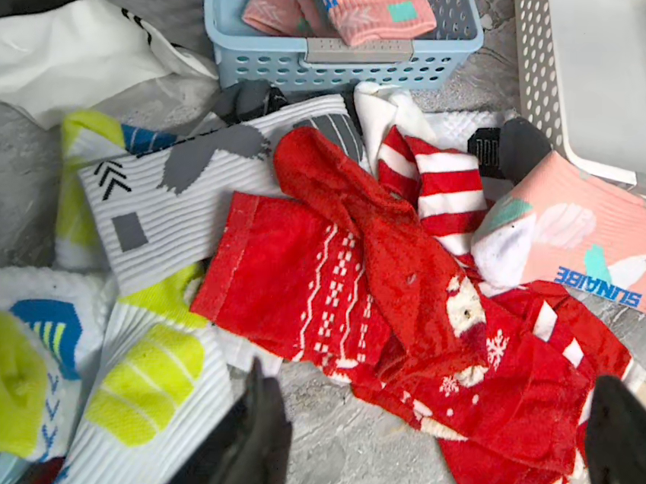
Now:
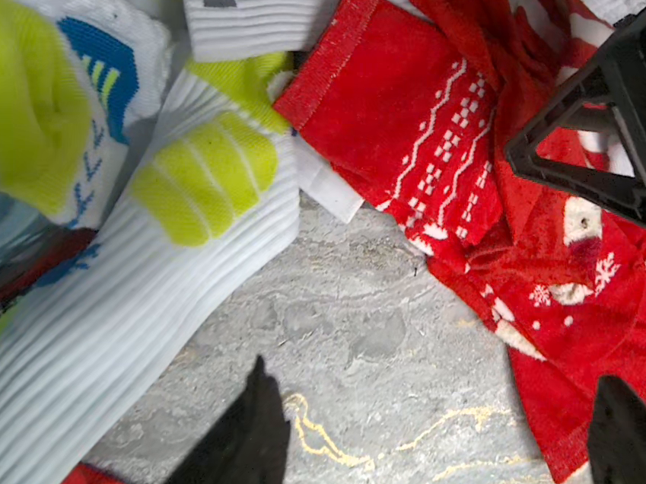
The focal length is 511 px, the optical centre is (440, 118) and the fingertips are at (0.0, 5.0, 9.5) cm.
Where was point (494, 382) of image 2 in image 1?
[432, 473]
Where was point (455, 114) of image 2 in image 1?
[335, 267]
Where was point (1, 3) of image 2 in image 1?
out of view
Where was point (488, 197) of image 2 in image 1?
[375, 323]
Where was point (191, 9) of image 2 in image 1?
[113, 257]
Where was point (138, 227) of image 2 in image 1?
[96, 442]
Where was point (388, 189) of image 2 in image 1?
[295, 343]
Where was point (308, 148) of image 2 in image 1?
[225, 332]
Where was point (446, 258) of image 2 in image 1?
[362, 381]
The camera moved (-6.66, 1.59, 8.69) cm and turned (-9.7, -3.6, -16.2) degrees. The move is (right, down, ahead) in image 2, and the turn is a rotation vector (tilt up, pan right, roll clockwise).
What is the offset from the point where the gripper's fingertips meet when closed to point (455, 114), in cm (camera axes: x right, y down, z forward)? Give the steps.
In image 1: (335, 267)
Lens distortion: small
Corrected for the turn = (335, 267) rotated by (9.7, 3.6, 16.2) degrees = (346, 148)
Parallax in x = 346 − 455 = -109 px
Pixels from centre = 346 − 440 = -94 px
Depth = (focal length × move right − pixels from centre × move ahead) ÷ parallax = (511 × (-6.66) − (-94) × 8.69) ÷ (-109) = (-3403.26 − (-816.86)) ÷ (-109) = -2586.4 ÷ (-109) = 23.7 cm
Right of the camera = (x − centre x) × depth ÷ focal length = (455 − 440) × 23.7 ÷ 511 = 0.7 cm
Down from the camera = (y − centre y) × depth ÷ focal length = (114 − 118) × 23.7 ÷ 511 = -0.2 cm
Offset = (right, down, depth) − fingertips = (0.7, -0.2, 23.7) − (0.0, 5.0, 9.5) = (0.7, -5.2, 14.2) cm
Would the fingertips close on that exact spot? no
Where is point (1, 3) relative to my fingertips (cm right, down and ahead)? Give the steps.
In image 1: out of view, so can't triangulate
Depth ≈ 14.7 cm
Right of the camera ≈ -12.6 cm
Down from the camera ≈ -3.1 cm
Offset = (right, down, depth) − fingertips = (-12.6, -3.1, 14.7) − (0.0, 5.0, 9.5) = (-12.6, -8.1, 5.2) cm
Would the fingertips close on that exact spot? no
